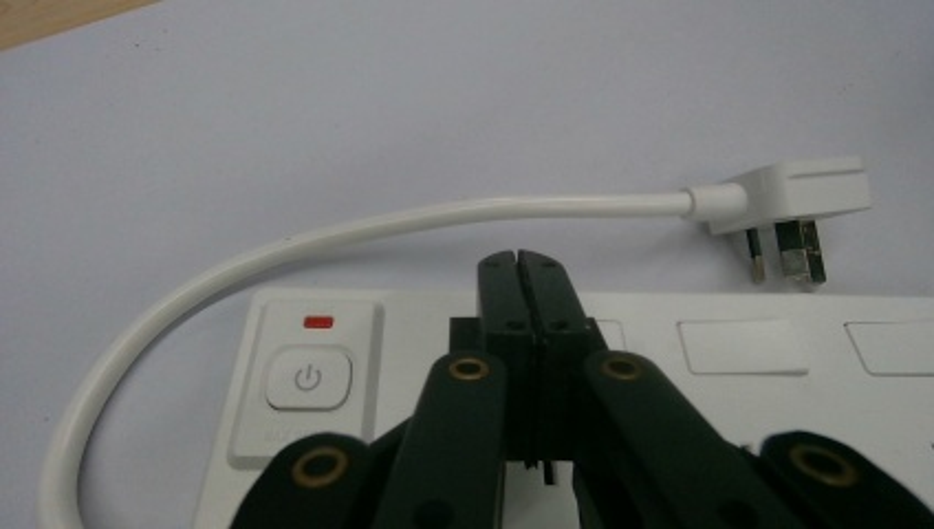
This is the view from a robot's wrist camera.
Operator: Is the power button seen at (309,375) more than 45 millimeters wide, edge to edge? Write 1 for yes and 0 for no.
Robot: 0
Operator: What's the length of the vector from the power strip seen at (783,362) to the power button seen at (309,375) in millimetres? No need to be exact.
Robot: approx. 110 millimeters
